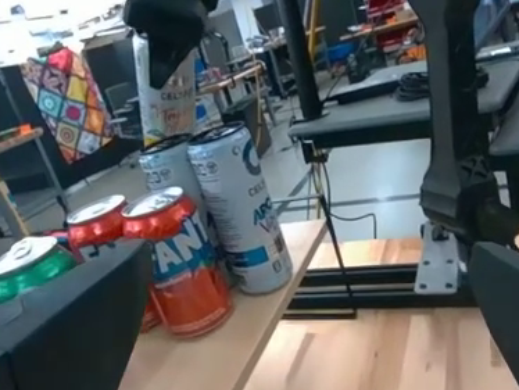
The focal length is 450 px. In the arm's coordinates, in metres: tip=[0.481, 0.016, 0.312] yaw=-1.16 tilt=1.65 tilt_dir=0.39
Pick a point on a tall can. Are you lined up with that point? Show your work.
Tall can: at (222, 156)
Spot straight below the gripper: below the image
Gap right in the image: about -0.060 m
Gap up in the image: about 0.274 m
Image right, in the arm's axes = (cos(yaw), sin(yaw)) = (cos(-1.16), sin(-1.16)) = (0.399, -0.917)
Image up, in the arm's axes = (-sin(yaw), cos(yaw)) = (0.917, 0.399)
Move = gap right * image right + gap up * image up = -0.060 * (0.399, -0.917) + 0.274 * (0.917, 0.399) = (0.227, 0.164) m
New position = tip + move = (0.481, 0.016) + (0.227, 0.164) = (0.708, 0.180) m
Distance to move = sqrt(0.227^2 + 0.164^2) = 0.280 m
Lined up (within 0.02 m)? 0.280 >= 0.02, so no
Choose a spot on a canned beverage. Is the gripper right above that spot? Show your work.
Canned beverage: at (192, 297)
Spot straight below the gripper: below the image
Gap right in the image: about -0.113 m
Gap up in the image: about 0.237 m
Image right, in the arm's axes = (cos(yaw), sin(yaw)) = (cos(-1.16), sin(-1.16)) = (0.399, -0.917)
Image up, in the arm's axes = (-sin(yaw), cos(yaw)) = (0.917, 0.399)
Move = gap right * image right + gap up * image up = -0.113 * (0.399, -0.917) + 0.237 * (0.917, 0.399) = (0.172, 0.198) m
New position = tip + move = (0.481, 0.016) + (0.172, 0.198) = (0.653, 0.214) m
Distance to move = sqrt(0.172^2 + 0.198^2) = 0.262 m
Lined up (within 0.02 m)? 0.262 >= 0.02, so no
